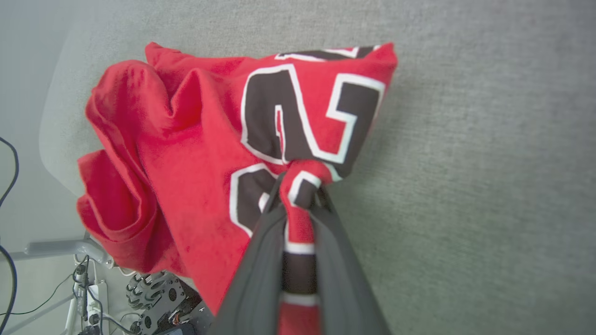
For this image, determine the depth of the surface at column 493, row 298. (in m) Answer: 0.093m
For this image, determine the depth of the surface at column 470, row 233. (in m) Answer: 0.098m
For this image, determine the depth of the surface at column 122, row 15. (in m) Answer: 0.278m
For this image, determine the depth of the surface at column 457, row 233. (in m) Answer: 0.100m
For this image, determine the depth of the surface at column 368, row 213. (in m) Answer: 0.117m
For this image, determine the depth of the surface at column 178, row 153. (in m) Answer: 0.139m
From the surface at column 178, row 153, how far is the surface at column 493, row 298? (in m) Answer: 0.175m
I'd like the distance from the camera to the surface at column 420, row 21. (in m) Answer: 0.112m
